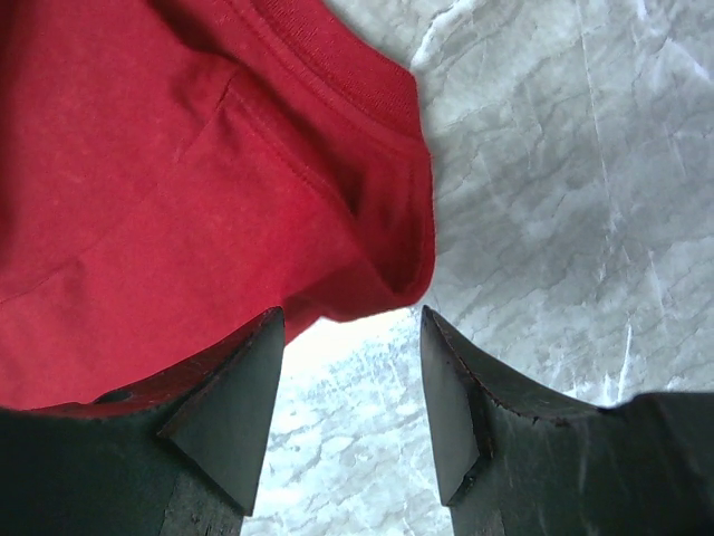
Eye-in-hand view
> Looking at this photo, what's the depth of the surface at (393, 516) (metres)? Tell me briefly.
0.212 metres or so.
> Tell me how far it is between the surface at (415, 128) and the surface at (25, 65). (Unit: metres) Answer in a sentence.
They're about 0.148 metres apart.
> how far between the surface at (359, 342) and the surface at (240, 203)
(Unit: metres) Answer in a sentence.
I get 0.074 metres.
